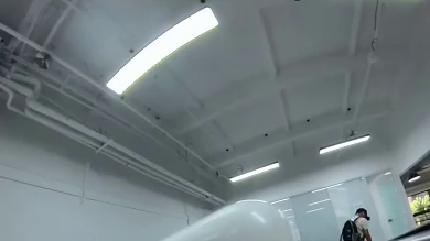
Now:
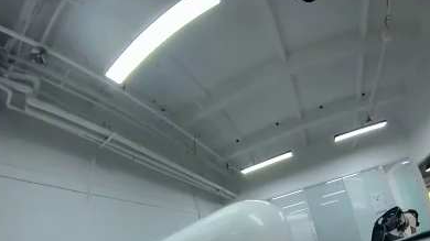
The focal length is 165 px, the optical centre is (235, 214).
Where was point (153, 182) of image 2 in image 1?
[145, 187]
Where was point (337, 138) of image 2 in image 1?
[322, 150]
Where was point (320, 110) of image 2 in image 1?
[307, 123]
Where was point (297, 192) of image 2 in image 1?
[283, 200]
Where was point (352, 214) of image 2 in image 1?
[335, 221]
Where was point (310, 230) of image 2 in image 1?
[295, 237]
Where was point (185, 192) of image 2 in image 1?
[175, 198]
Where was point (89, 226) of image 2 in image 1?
[83, 229]
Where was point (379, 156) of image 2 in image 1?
[362, 168]
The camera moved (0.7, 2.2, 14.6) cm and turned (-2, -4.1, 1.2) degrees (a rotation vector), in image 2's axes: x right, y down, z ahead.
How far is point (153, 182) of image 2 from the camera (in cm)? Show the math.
Same point in image 1: (145, 187)
Lens distortion: too large to triangulate
Depth: about 289.6 cm
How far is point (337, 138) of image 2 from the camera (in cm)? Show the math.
Same point in image 1: (322, 150)
Lens distortion: too large to triangulate
Depth: about 284.9 cm
